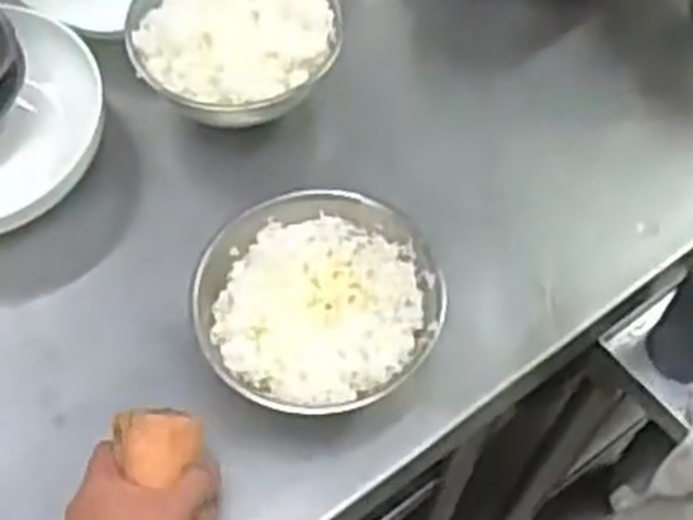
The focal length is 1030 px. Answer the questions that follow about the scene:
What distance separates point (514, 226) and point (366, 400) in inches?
8.27

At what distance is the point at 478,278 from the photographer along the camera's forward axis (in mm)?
807

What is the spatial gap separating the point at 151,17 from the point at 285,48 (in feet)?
0.369

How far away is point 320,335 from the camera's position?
2.401 feet

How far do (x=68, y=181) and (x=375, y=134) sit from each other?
10.29 inches

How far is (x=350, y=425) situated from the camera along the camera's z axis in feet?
2.403

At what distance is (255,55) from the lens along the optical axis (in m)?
0.827

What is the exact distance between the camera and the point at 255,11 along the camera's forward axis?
0.853m

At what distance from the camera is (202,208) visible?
852mm

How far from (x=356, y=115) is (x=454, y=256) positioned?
0.169 m

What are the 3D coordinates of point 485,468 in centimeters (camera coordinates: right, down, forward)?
(16.2, 24.5, 121.0)

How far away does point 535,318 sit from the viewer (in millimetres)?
793

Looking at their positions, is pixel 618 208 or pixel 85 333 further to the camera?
pixel 618 208

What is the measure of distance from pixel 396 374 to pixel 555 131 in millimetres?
300

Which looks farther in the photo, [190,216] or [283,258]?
[190,216]

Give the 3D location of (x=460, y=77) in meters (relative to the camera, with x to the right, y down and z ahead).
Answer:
(0.095, -0.153, 0.920)

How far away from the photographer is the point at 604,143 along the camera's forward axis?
0.895 meters

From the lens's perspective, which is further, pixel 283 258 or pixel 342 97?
pixel 342 97

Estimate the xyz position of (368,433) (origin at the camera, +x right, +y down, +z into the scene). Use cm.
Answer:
(1.5, 12.5, 73.3)

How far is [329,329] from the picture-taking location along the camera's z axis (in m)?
0.734

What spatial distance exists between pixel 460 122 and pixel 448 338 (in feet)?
0.683
